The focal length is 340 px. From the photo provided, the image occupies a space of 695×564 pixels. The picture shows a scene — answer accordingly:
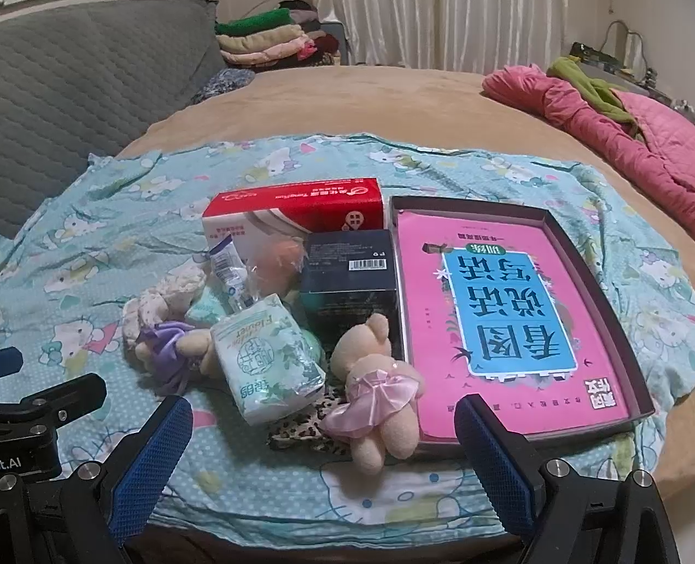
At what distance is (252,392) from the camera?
187 millimetres

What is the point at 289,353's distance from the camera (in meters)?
0.201

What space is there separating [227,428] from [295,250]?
0.481 feet

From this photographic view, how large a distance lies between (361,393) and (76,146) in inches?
37.03

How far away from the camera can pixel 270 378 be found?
0.196 meters

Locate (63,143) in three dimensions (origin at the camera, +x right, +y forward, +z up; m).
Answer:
(-0.710, 0.576, 0.372)

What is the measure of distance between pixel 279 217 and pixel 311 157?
338mm

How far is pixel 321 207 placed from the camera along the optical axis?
0.998 ft

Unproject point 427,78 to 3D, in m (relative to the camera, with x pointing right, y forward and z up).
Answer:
(0.372, 1.295, 0.921)

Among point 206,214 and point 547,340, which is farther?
point 206,214

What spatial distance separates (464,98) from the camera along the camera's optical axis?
993 millimetres

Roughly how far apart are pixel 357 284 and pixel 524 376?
0.535 feet

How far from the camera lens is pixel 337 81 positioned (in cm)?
118.3

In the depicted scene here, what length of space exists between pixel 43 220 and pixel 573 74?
147.6 centimetres

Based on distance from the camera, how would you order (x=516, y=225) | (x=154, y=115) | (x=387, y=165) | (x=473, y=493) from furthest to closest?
1. (x=154, y=115)
2. (x=387, y=165)
3. (x=516, y=225)
4. (x=473, y=493)

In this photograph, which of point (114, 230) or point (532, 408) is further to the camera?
point (114, 230)

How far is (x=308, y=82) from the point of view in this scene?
1207 mm

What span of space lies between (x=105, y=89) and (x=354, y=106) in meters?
0.771

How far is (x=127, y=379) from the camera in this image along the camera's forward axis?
25.0 centimetres

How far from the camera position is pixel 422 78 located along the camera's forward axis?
1.284 metres

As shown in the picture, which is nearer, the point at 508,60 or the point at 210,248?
the point at 210,248

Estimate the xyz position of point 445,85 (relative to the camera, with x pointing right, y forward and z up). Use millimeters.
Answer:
(410, 1172, 803)

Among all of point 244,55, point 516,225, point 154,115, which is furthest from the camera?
point 244,55
